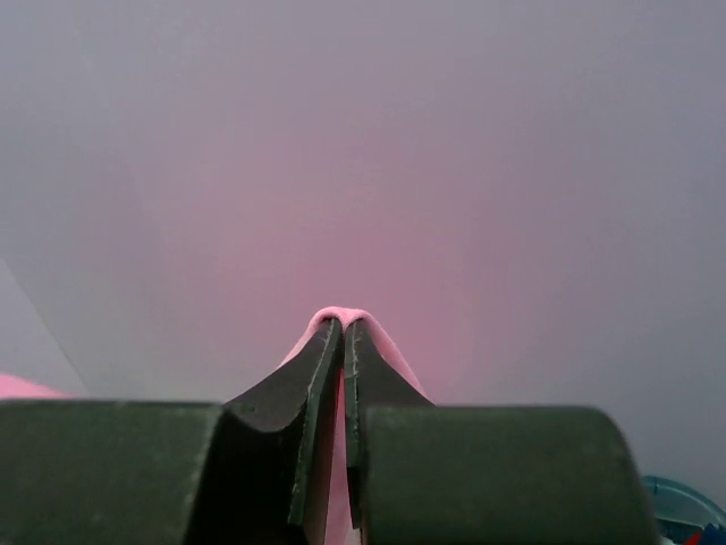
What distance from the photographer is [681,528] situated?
612 millimetres

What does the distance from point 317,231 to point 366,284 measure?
99mm

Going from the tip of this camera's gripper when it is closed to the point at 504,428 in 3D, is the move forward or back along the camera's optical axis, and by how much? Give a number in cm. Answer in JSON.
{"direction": "back", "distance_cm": 11.6}

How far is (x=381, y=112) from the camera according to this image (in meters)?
0.480

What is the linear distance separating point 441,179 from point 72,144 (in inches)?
21.14

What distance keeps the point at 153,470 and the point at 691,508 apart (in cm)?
77.0

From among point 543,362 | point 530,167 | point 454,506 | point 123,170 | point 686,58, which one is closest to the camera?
point 454,506

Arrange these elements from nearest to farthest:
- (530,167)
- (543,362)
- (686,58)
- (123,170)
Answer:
1. (686,58)
2. (530,167)
3. (543,362)
4. (123,170)

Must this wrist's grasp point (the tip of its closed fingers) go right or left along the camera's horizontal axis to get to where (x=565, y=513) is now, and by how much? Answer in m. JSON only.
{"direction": "right", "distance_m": 0.020}

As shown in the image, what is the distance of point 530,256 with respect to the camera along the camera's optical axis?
0.512 m

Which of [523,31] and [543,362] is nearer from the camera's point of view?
[523,31]

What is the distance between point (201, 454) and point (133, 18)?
0.630 meters

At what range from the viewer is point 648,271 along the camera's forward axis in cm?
47.8

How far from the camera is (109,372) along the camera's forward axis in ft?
3.075

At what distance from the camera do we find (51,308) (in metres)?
0.874

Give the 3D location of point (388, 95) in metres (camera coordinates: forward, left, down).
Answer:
(0.468, -0.027, -0.194)

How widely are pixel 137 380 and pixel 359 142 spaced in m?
0.721

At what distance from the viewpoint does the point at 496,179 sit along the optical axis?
1.571 ft

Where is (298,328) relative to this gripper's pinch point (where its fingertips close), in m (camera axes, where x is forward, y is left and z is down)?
(0.544, 0.094, 0.060)

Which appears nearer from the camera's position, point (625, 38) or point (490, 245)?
point (625, 38)

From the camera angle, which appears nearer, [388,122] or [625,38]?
[625,38]

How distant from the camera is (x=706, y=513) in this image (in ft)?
1.865

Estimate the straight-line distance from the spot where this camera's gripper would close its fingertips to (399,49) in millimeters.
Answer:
384

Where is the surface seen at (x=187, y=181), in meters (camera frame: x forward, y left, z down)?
(0.609, 0.242, -0.135)

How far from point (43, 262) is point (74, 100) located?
354 mm

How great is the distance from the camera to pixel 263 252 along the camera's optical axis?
0.634 m

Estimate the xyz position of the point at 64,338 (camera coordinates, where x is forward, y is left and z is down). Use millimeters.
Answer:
(916, 624, 124)
